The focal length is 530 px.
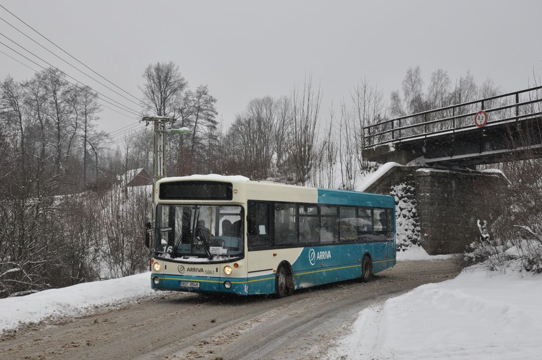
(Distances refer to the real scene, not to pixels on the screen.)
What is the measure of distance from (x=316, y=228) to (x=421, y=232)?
51.7 ft

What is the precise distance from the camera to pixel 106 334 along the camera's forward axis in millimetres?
8156

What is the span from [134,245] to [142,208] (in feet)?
8.01

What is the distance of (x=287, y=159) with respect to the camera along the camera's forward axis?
28.9 metres

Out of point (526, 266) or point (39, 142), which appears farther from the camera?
point (39, 142)

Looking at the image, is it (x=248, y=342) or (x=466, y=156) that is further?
(x=466, y=156)

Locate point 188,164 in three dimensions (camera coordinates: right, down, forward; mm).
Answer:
(-4161, -789, 27016)

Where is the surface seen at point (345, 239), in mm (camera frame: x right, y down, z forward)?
(2177, 1731, 15531)

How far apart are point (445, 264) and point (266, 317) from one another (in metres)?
15.1

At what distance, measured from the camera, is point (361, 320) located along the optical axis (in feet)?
30.3

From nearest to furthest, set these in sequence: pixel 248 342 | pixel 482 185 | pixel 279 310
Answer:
pixel 248 342
pixel 279 310
pixel 482 185

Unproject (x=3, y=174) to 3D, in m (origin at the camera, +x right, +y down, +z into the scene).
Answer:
(-10.11, -0.19, 20.19)

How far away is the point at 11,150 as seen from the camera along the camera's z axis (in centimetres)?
2208

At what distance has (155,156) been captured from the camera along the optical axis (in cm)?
2169

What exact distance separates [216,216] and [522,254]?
702 centimetres

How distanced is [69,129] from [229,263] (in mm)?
46864

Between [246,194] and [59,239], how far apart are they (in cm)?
1356

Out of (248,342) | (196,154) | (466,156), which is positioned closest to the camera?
(248,342)

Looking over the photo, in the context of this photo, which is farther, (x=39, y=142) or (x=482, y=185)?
(x=39, y=142)

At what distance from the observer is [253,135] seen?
128ft

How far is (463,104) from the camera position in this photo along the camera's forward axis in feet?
78.9

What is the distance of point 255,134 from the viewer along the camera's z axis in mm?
46594

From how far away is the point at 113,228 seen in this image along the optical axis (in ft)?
92.1
